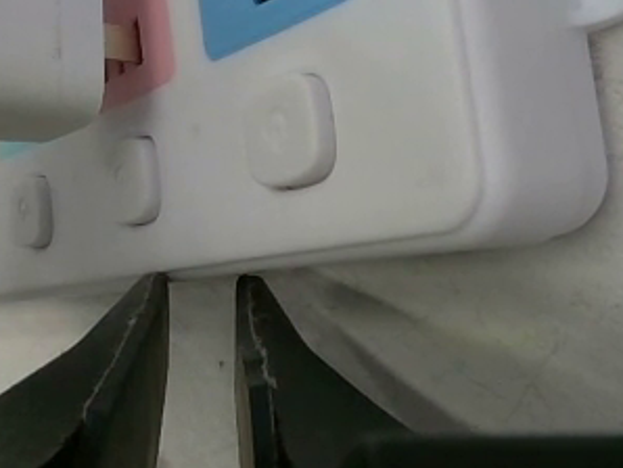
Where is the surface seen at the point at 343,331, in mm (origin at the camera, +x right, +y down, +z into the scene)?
(6, 18, 151)

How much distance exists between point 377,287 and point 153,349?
0.134ft

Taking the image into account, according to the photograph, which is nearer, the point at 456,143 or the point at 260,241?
the point at 456,143

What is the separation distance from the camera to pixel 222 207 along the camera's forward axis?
0.125 meters

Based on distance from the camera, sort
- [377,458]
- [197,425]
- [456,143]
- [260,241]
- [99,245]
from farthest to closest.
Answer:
[197,425]
[99,245]
[260,241]
[456,143]
[377,458]

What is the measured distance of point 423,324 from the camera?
0.138m

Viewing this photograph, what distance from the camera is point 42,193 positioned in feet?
0.542

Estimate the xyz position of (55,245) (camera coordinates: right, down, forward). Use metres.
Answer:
(-0.053, 0.002, 0.166)

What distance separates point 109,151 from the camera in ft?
0.481

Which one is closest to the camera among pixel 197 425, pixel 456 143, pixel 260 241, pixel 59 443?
pixel 59 443

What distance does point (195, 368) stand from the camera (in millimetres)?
185

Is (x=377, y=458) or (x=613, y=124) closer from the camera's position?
(x=377, y=458)

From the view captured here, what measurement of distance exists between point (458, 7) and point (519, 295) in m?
0.049

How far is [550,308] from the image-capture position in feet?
0.397

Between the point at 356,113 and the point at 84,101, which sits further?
the point at 84,101

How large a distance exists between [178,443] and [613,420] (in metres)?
0.108

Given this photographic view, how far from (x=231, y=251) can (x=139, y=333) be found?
0.061ft

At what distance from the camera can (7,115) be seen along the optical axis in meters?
0.121

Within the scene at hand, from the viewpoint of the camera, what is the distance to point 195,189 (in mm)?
130

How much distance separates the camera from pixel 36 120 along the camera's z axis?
0.125 metres

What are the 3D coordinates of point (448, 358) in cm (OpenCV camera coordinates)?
(2.2, 2.0, 13.5)

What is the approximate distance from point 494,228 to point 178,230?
5.6 centimetres
